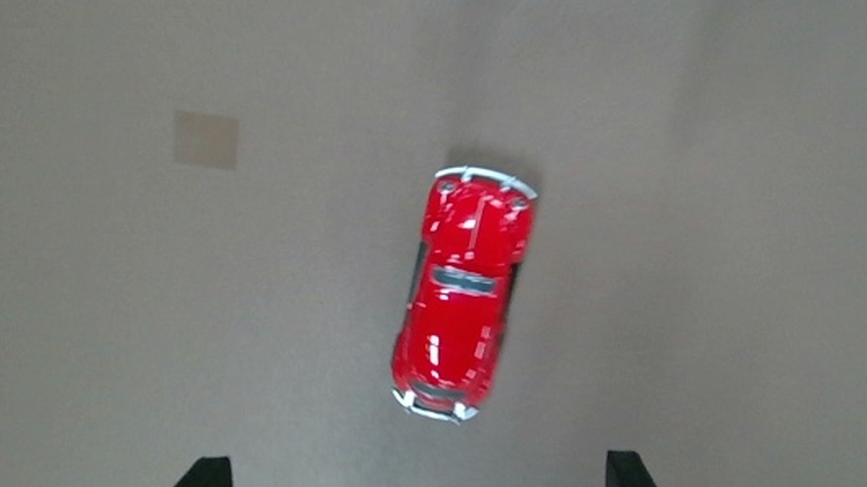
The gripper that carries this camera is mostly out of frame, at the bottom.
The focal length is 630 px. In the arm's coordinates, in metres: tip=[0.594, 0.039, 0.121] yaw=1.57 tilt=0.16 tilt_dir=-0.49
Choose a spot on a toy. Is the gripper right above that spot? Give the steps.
Toy: at (462, 295)
Spot straight below the gripper: (456, 323)
Gap right in the image: about 0.003 m
Gap up in the image: about 0.012 m
Image right, in the arm's axes = (cos(yaw), sin(yaw)) = (cos(1.57), sin(1.57)) = (0.001, 1.000)
Image up, in the arm's axes = (-sin(yaw), cos(yaw)) = (-1.000, 0.001)
Move = gap right * image right + gap up * image up = 0.003 * (0.001, 1.000) + 0.012 * (-1.000, 0.001) = (-0.012, 0.003) m
Goal = tip + move = (0.594, 0.039) + (-0.012, 0.003) = (0.582, 0.042) m
Length of the move = sqrt((-0.012)^2 + 0.003^2) = 0.012 m
Lined up (within 0.02 m)? 0.012 < 0.02, so yes
